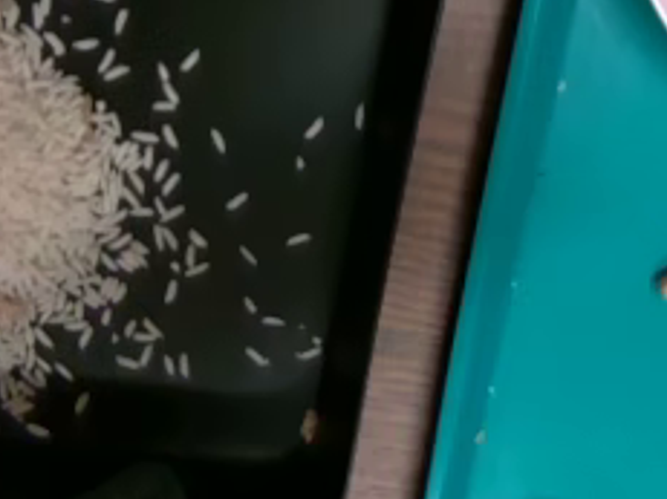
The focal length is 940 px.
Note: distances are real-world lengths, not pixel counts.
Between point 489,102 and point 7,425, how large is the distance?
6.39 inches

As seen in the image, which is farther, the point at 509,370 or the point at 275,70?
the point at 509,370

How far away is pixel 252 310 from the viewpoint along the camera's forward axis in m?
0.282

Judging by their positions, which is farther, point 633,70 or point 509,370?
point 509,370

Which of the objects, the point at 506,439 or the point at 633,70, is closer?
the point at 633,70

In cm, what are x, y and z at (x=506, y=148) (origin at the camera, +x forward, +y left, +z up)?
(25.6, -4.8, 2.8)

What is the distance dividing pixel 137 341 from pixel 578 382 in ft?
0.427

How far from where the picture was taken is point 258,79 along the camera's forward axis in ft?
0.857

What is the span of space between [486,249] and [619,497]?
0.337 ft

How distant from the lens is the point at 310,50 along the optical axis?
0.259 metres

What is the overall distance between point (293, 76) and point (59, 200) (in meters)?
0.069

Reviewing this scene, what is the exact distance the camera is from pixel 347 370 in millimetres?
279

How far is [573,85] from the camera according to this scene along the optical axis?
10.26 inches

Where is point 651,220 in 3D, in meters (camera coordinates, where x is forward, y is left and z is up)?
(0.273, -0.096, 0.008)

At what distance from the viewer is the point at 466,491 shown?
300 mm

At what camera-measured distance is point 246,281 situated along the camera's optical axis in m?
0.280

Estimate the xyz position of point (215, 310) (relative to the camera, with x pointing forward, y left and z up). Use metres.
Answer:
(0.282, 0.031, -0.017)

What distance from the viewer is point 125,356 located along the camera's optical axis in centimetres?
28.7

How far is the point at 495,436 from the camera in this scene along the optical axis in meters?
0.295

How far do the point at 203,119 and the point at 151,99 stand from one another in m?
0.014

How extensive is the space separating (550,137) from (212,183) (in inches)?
3.73
